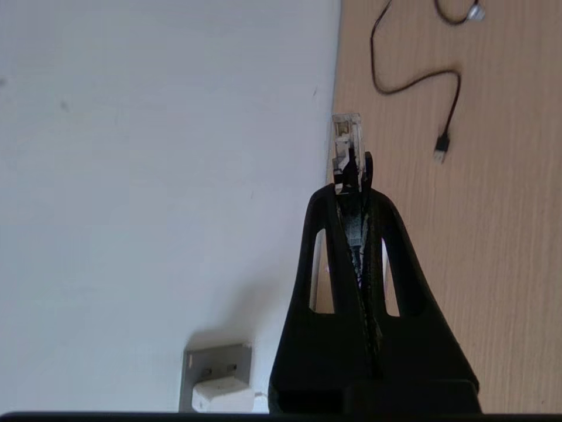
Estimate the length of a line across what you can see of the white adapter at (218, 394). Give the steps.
True size ~ 6.7 cm
Edges: (192, 394), (253, 394)
Apparent size = 253 - 192 = 61 px
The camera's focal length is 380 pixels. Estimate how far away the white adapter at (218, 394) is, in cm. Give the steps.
Distance = focal length * true size / apparent size = 380 * 6.7 / 61 = 41.7 cm
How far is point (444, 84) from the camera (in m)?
0.42
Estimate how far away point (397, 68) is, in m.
0.47
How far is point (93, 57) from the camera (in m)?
0.37
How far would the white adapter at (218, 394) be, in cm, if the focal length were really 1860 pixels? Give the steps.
Distance = focal length * true size / apparent size = 1860 * 6.7 / 61 = 204.3 cm
